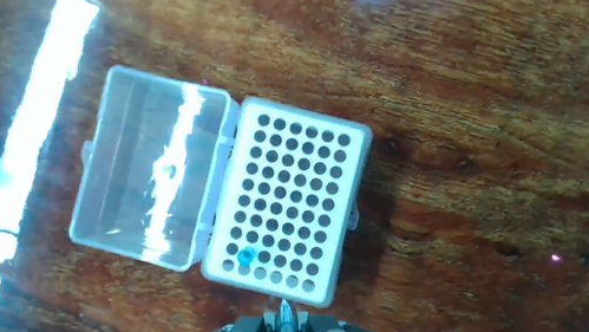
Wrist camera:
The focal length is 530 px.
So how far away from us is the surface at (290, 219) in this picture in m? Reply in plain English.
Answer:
0.335 m or so.
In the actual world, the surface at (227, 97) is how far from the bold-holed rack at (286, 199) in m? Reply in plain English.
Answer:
I get 0.081 m.
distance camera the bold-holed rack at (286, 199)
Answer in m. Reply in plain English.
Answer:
Roughly 0.336 m from the viewpoint.
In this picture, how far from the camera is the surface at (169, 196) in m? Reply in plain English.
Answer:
It's 0.390 m away.
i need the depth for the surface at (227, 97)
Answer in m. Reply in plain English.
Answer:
I'd say 0.358 m.
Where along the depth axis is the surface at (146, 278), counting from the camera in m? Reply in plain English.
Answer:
About 0.392 m from the camera.
